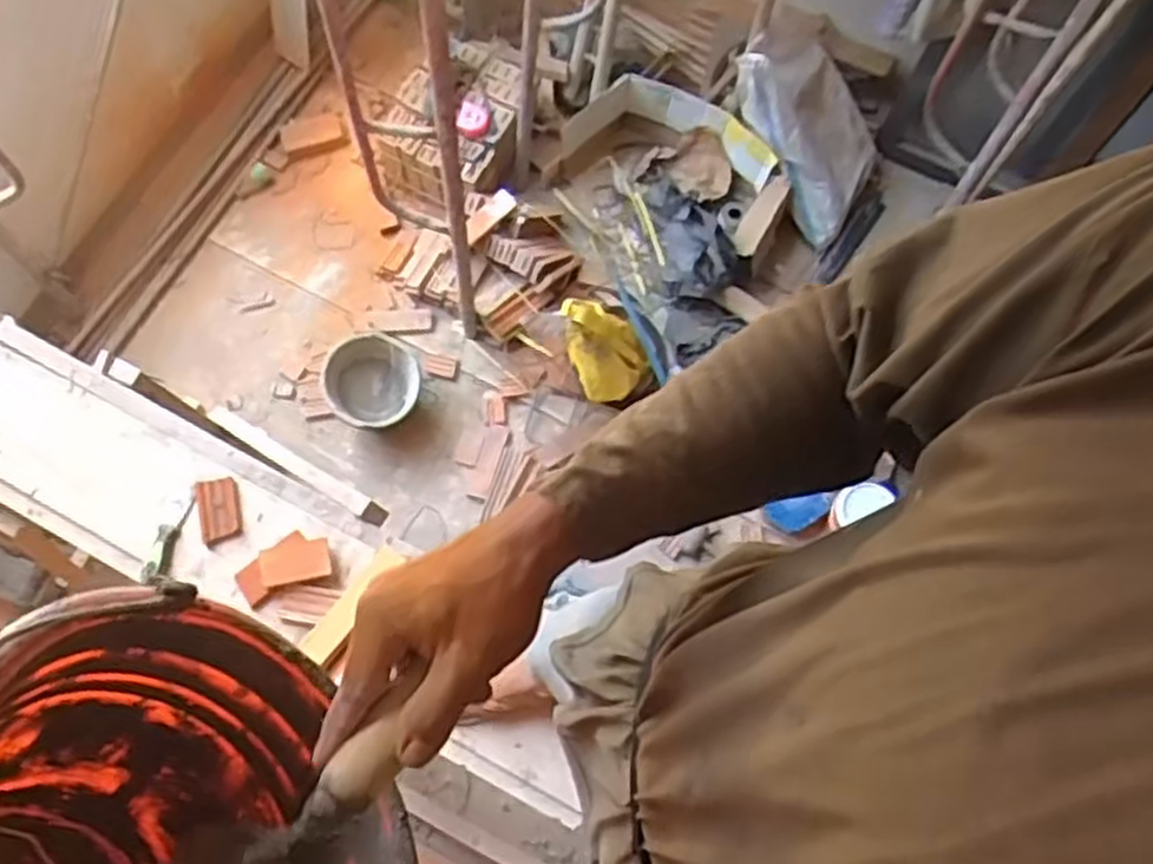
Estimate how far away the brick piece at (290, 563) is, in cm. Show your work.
Edges: (256, 560), (332, 560)
Real size: about 12.3 cm
Size in pixels = 332 - 256 = 76 px
Focal length: about 880 px
Depth = focal length * real size / size in pixels = 880 * 12.3 / 76 = 142.4 cm
